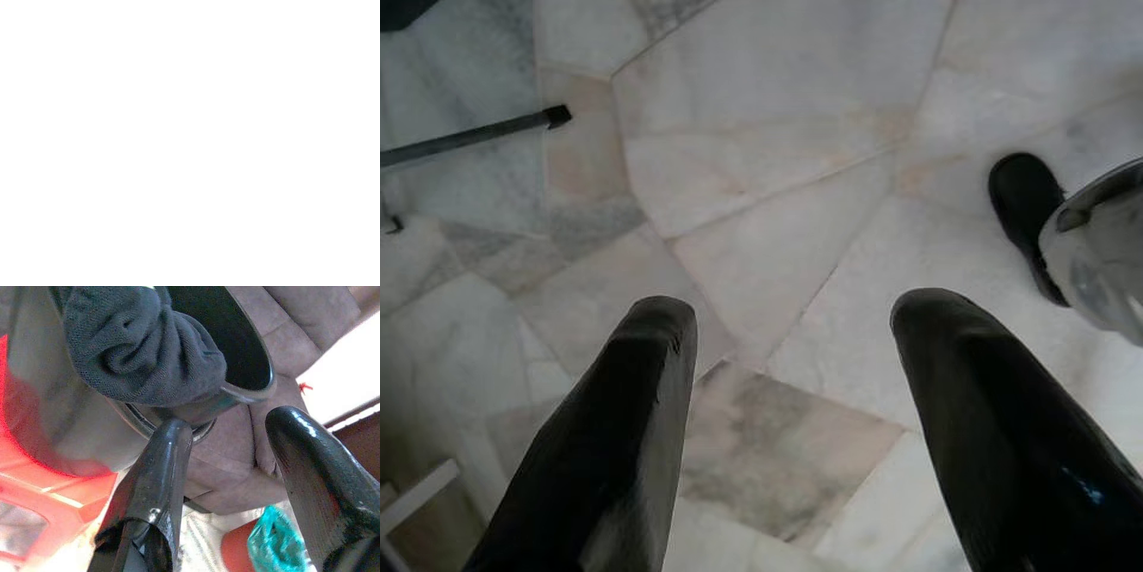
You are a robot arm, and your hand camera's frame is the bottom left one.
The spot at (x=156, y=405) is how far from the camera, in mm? Around 164 mm.
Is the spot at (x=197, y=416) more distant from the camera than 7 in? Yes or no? Yes.
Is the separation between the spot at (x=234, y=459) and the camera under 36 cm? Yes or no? No.
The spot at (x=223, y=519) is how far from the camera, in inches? Around 46.8 in.
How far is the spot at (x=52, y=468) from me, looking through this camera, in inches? Around 12.9 in.
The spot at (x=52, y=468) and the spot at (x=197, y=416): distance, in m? Around 0.229 m.
